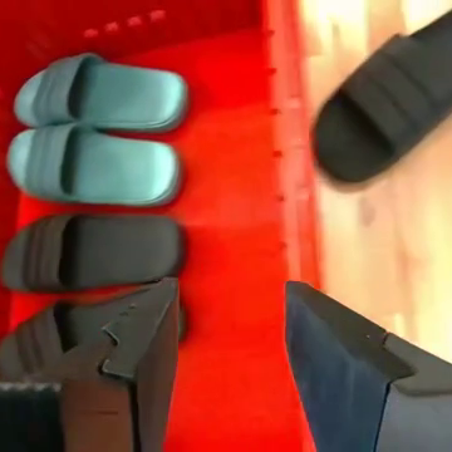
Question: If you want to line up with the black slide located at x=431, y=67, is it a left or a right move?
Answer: right

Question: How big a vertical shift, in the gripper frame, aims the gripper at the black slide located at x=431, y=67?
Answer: up by 7.0 centimetres

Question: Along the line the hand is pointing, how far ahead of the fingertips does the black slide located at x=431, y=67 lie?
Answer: 31.7 centimetres

